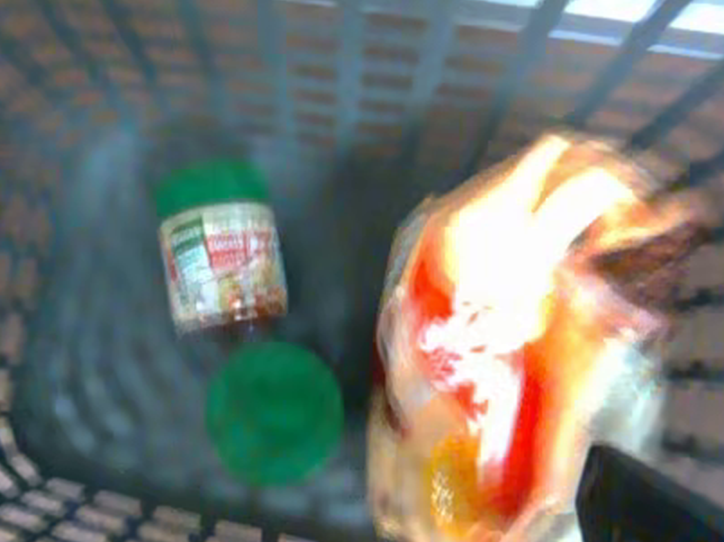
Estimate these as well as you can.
How far left or right should I steer the arm to line up with the green lid near (272, 398) (cm)? left 0.5 centimetres
Compute the distance along the gripper's forward axis from the finger tips to the green lid near (272, 398). Give it in cm. 15.7 centimetres
